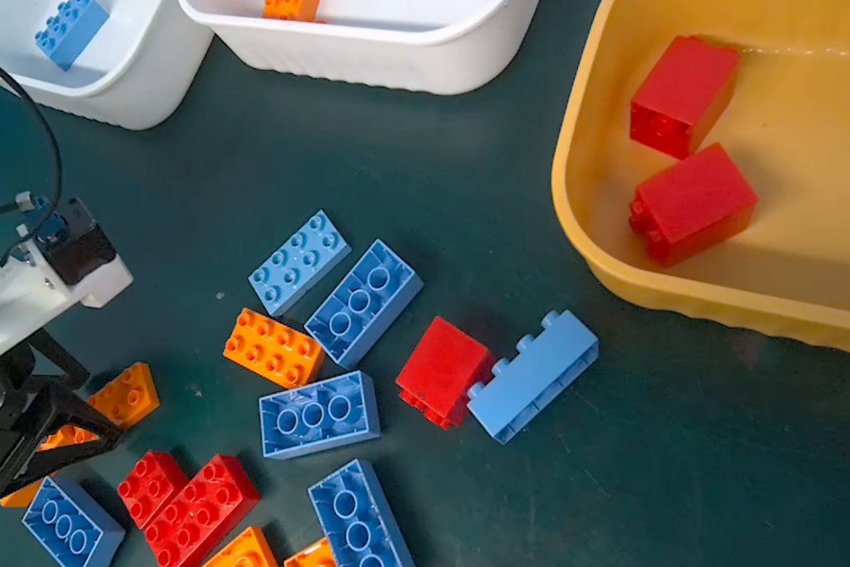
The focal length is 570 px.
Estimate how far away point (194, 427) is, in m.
0.370
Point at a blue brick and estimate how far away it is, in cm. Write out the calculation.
Position in the image: (553, 355)
Endpoints: (480, 423), (583, 325)
Apparent size = √((583 − 480)² + (423 − 325)²) = 142 px
Physical size ≈ 6.4 cm
Depth = focal length × physical size / apparent size = 570 × 6.4 / 142 = 25.7 cm
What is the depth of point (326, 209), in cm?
37.6
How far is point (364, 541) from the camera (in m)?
0.294
